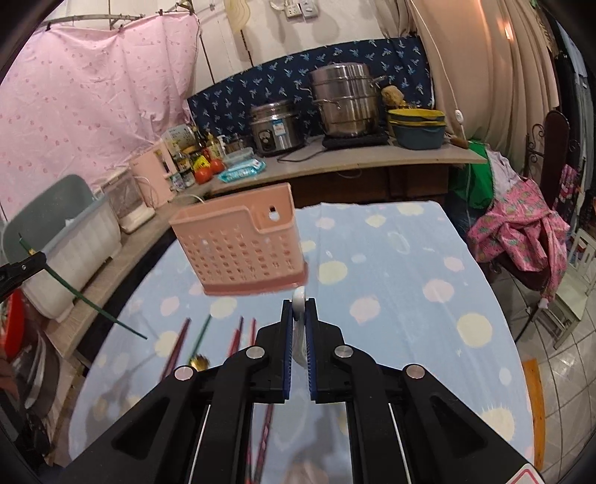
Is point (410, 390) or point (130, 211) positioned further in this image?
point (130, 211)

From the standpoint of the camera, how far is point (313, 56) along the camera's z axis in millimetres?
911

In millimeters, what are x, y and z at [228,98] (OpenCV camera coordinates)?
(-433, -923, 1132)

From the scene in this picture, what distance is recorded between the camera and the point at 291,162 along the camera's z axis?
887 millimetres

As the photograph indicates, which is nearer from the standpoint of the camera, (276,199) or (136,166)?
(276,199)

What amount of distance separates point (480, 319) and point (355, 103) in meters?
0.871

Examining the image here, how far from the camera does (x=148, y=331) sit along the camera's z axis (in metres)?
0.333

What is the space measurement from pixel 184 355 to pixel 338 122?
94.5 centimetres

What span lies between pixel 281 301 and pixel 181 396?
297 millimetres

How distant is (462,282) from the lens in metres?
0.282

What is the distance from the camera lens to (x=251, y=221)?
295 millimetres

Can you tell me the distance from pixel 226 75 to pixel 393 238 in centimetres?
145.1

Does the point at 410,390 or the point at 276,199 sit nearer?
the point at 410,390

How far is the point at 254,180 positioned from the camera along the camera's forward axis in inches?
31.92

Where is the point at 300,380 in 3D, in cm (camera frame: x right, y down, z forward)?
(0.1, 14.9, 23.4)

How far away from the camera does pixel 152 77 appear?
811mm

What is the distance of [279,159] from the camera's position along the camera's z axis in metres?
0.953

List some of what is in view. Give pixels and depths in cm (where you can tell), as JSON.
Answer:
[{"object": "spotted bench", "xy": [402, 268], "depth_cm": 33.7}, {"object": "pink basket", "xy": [238, 246], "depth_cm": 31.8}, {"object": "white spoon", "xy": [298, 298]}]
